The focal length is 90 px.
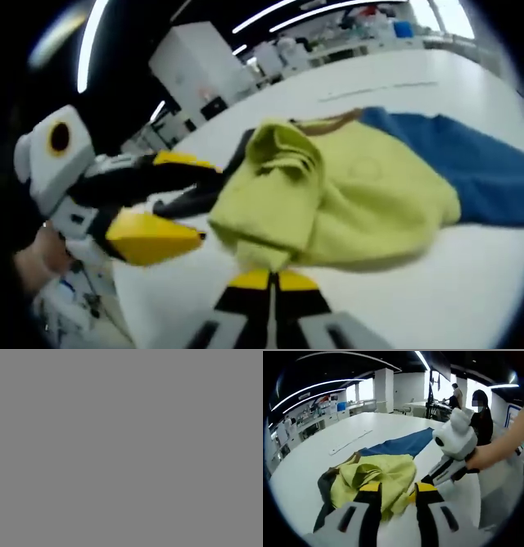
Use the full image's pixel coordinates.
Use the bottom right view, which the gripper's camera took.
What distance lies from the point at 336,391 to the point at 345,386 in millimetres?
879

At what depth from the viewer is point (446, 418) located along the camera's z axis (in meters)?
1.699

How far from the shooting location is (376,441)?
15.56 inches

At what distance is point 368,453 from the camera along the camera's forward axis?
12.23 inches

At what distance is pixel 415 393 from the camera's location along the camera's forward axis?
4.047 metres

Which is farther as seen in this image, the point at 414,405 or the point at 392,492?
the point at 414,405

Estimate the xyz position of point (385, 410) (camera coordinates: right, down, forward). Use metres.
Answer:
(-0.554, -1.742, 3.774)

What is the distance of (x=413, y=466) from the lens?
25.3 cm

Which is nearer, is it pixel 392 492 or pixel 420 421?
pixel 392 492

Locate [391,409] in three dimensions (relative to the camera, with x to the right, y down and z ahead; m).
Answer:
(-0.289, -2.065, 4.444)

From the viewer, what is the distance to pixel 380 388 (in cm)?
355.7

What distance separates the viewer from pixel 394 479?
0.687ft

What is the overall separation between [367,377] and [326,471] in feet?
19.944

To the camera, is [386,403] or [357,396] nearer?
[386,403]

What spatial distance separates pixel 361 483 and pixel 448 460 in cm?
19.4

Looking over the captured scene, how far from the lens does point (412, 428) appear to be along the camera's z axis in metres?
0.524

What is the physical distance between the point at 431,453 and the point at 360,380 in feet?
21.281

